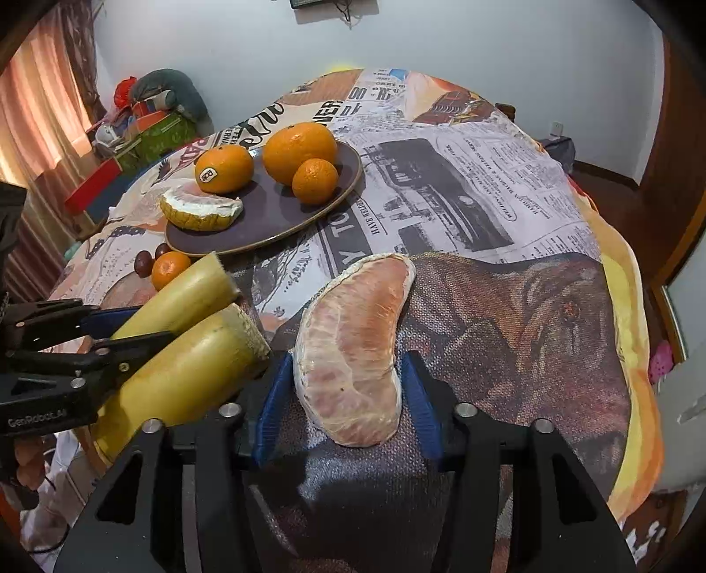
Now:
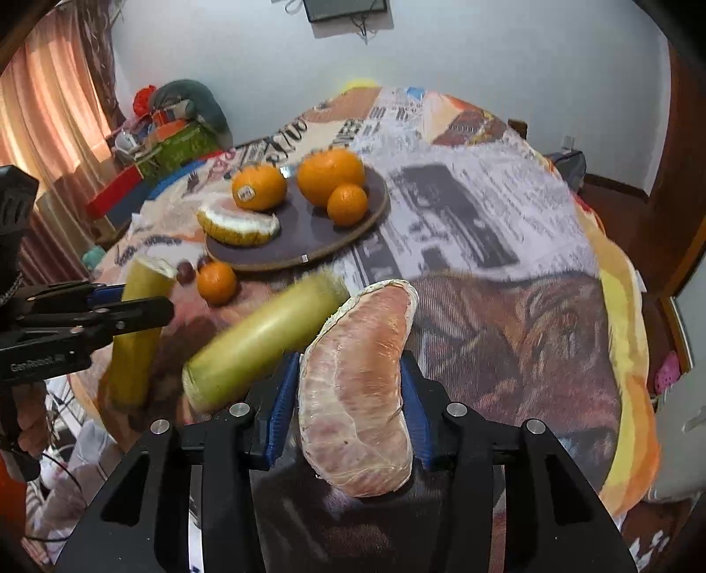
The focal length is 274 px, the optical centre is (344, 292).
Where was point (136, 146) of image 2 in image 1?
[116, 139]
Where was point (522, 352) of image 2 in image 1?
[520, 349]
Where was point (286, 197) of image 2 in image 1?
[253, 178]
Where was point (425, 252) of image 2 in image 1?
[403, 232]
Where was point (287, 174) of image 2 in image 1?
[254, 154]
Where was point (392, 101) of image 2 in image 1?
[373, 82]
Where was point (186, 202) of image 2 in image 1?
[154, 190]
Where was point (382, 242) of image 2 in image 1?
[353, 221]
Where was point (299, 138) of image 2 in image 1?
[275, 120]
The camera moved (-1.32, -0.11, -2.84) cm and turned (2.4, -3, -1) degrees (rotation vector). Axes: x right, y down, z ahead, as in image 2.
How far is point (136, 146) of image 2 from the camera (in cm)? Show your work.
Same point in image 1: (116, 139)
Lens distortion: too large to triangulate
Depth ≈ 119.4 cm
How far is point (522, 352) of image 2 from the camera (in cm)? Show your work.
Same point in image 1: (520, 349)
Lens distortion: too large to triangulate
Depth ≈ 14.9 cm
